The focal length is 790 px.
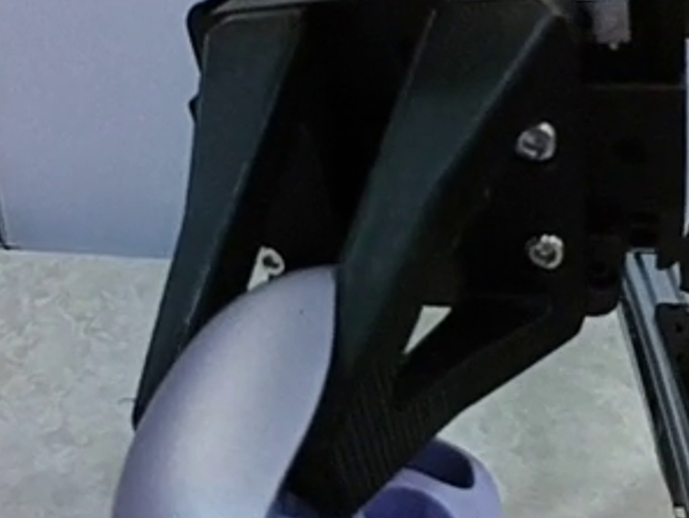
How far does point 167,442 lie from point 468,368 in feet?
0.18

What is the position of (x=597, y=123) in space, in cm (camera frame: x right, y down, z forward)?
(4.5, -2.4, 13.4)

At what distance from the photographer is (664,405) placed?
22.49 inches

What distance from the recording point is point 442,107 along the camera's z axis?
0.10m

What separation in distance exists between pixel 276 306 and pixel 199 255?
0.02 meters

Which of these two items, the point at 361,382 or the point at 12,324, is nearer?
the point at 361,382

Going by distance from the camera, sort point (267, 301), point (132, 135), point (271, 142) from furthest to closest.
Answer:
1. point (132, 135)
2. point (271, 142)
3. point (267, 301)

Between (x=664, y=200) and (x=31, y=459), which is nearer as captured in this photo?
(x=664, y=200)

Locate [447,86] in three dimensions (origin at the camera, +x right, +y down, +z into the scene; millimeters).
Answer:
(14, -24, 107)

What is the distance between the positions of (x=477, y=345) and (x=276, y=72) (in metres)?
0.05

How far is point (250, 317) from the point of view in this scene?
91 mm

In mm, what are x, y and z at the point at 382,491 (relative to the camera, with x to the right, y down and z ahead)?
(5, 31, 103)

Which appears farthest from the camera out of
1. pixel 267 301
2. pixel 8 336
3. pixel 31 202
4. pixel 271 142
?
pixel 31 202

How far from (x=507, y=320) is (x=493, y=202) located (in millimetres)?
20

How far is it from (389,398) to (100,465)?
488 millimetres

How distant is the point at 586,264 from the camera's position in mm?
133

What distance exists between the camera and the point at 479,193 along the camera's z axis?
0.10 m

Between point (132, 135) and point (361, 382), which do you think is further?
point (132, 135)

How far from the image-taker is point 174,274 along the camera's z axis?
107 mm

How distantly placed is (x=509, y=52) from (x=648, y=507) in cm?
45.8

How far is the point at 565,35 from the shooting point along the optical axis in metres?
0.11

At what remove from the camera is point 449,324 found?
0.419ft

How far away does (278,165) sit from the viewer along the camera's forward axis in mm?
122
